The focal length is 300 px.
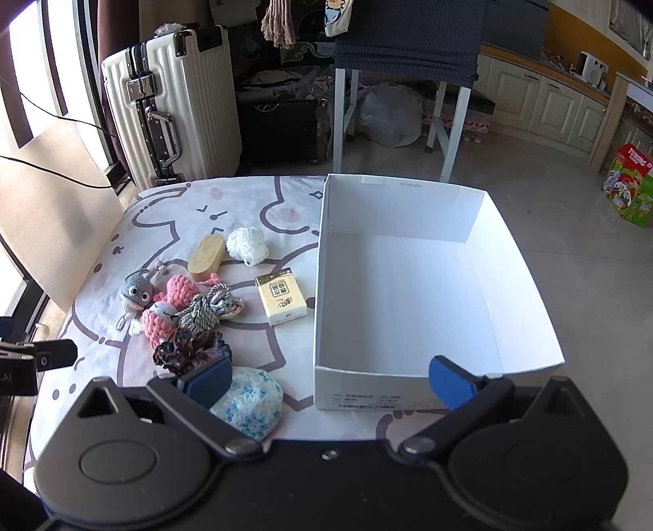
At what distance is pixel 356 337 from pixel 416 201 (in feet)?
0.75

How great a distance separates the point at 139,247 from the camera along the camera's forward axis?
0.50m

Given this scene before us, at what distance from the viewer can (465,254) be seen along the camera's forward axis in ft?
1.65

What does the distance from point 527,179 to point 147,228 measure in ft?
4.87

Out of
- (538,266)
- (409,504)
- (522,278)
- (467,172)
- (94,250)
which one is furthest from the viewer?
(467,172)

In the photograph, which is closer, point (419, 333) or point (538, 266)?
point (419, 333)

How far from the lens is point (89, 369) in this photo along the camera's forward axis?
31.0cm

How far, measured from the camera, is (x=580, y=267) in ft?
2.58

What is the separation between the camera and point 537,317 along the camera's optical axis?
325 millimetres

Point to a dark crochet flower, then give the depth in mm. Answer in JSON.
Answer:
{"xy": [184, 349], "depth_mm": 323}

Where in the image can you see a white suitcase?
(172, 106)

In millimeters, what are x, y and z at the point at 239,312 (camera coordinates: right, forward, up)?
(-130, 401, -37)

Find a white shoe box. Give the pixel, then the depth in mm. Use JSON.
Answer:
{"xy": [506, 262], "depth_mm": 393}

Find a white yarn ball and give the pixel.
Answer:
[247,244]

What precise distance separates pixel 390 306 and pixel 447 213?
18.4 cm

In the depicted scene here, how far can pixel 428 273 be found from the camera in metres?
0.48

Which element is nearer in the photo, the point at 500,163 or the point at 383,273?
the point at 383,273

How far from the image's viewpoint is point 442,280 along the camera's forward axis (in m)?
0.47

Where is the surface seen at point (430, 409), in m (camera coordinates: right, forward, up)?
(0.108, 0.316, -0.141)

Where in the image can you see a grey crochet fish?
(137, 292)

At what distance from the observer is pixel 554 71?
1165mm

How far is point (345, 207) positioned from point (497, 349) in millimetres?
311

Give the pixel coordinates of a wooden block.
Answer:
[206,258]
